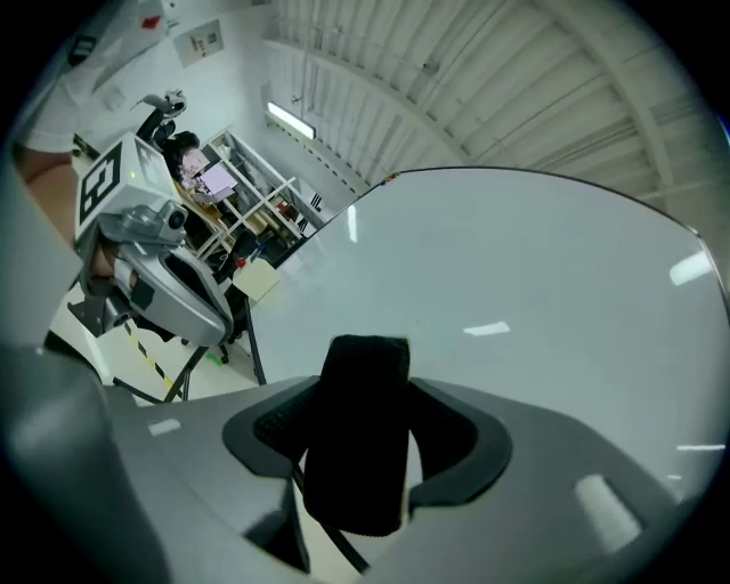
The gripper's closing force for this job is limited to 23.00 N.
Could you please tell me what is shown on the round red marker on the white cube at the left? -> The marker is square, black and white.
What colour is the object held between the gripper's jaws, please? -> Black.
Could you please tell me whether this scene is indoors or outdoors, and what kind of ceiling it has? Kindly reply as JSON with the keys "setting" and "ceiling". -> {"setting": "indoors", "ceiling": "white with ribs and beams"}
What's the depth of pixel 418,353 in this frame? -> ~0.21m
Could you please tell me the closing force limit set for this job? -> 23.00 N
